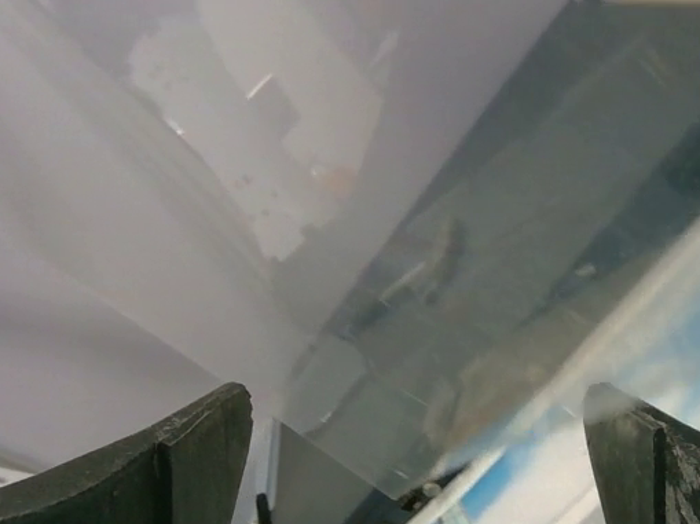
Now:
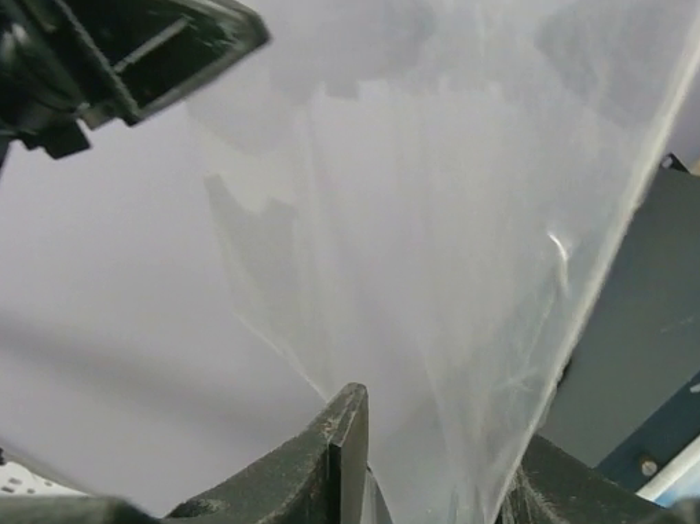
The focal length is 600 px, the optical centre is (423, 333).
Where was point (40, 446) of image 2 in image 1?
out of view
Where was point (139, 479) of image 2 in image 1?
[46, 428]
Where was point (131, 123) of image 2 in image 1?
moved
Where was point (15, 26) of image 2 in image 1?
moved
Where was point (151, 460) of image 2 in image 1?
[54, 407]
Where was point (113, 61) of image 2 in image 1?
moved
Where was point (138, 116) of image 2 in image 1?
moved
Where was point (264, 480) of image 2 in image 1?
on the gripper
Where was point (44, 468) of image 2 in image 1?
out of view
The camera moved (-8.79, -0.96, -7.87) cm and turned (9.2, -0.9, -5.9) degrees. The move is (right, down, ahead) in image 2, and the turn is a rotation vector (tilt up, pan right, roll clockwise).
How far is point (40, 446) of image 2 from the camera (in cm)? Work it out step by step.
Match in image 1: out of view, so can't triangulate
Depth ≈ 74.3 cm
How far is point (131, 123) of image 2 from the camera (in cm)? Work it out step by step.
Match in image 1: it moved, so can't triangulate
Depth ≈ 29.8 cm
